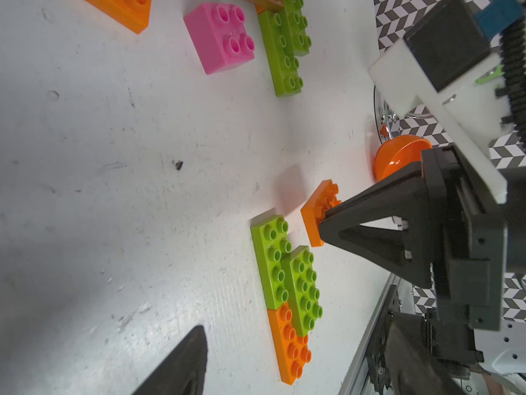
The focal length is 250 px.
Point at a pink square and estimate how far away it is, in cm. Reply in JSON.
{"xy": [223, 43], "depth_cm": 15.3}
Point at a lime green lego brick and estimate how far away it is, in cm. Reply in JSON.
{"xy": [273, 247], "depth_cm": 19.7}
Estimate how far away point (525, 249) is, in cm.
12.8
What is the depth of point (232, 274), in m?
0.173
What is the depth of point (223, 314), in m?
0.163
